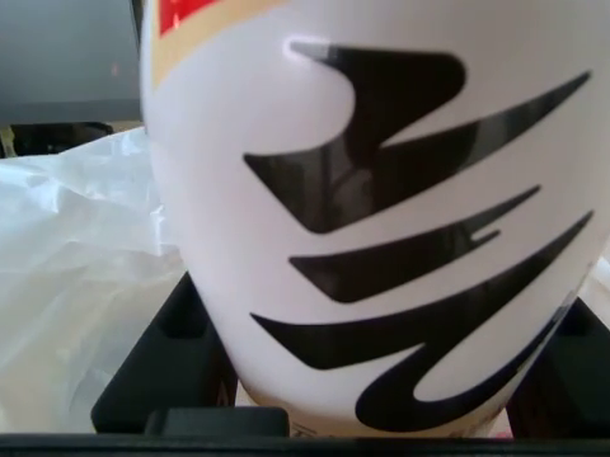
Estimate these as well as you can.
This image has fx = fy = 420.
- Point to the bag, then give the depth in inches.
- (x=41, y=265), 4.5 inches
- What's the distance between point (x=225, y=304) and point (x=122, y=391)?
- around 0.9 inches
